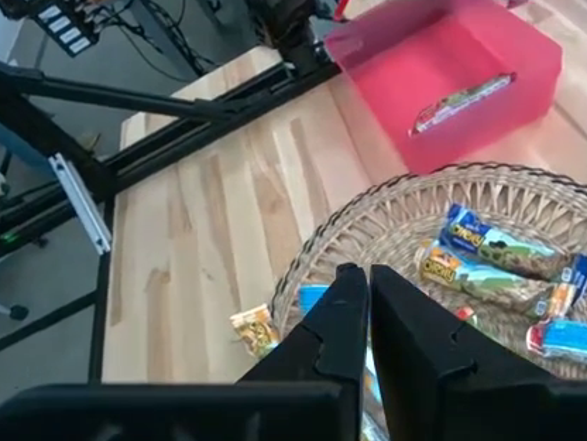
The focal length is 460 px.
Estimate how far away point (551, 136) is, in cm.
46.7
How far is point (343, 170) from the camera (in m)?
0.56
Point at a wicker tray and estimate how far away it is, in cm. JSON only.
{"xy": [546, 208], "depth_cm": 42.2}
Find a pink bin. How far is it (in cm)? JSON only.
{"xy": [442, 44], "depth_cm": 61.2}
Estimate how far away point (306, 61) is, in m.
0.66
